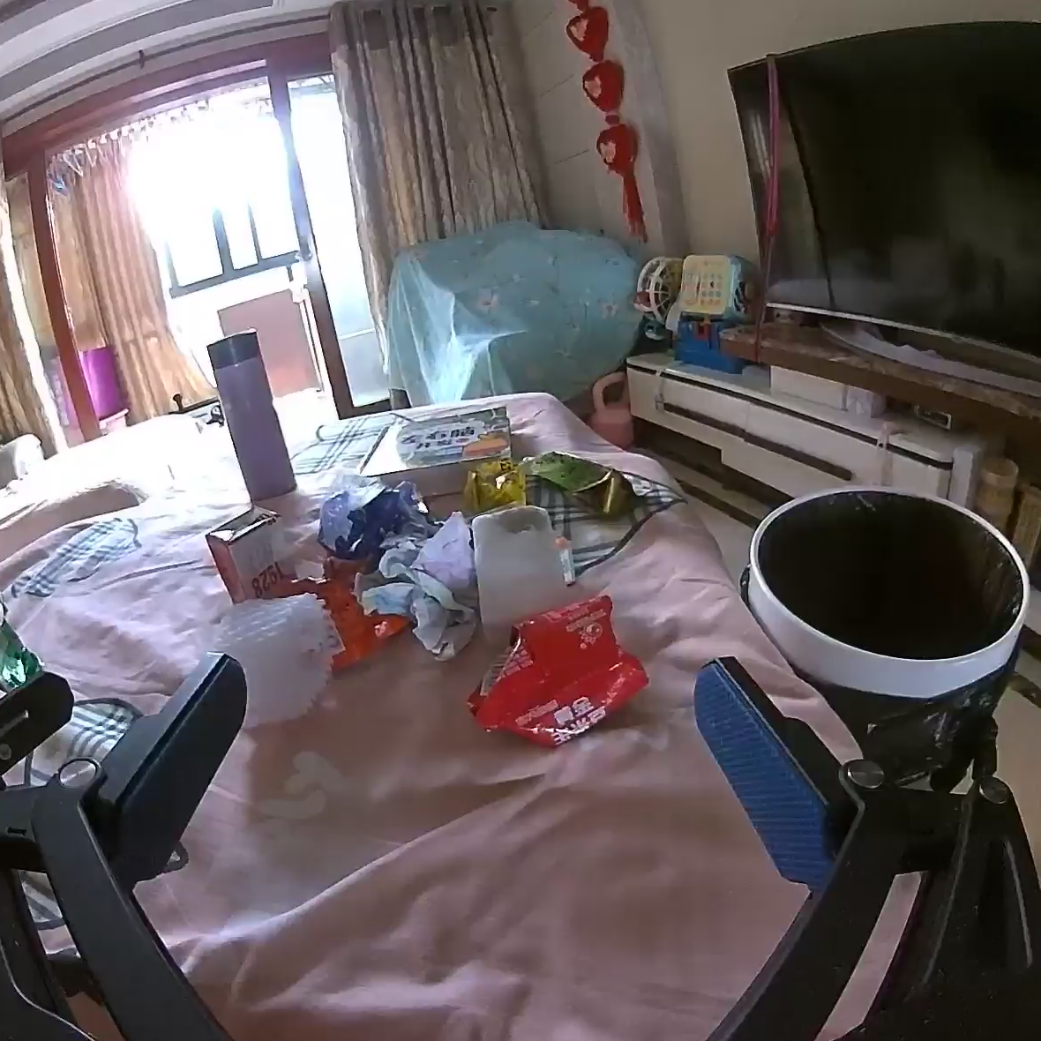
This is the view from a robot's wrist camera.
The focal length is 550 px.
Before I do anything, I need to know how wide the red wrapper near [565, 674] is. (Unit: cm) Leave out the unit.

7.5

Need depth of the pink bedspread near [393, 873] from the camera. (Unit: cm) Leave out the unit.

19.1

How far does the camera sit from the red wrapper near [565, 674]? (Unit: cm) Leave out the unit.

23.8

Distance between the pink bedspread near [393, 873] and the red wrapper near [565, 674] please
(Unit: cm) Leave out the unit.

12.0

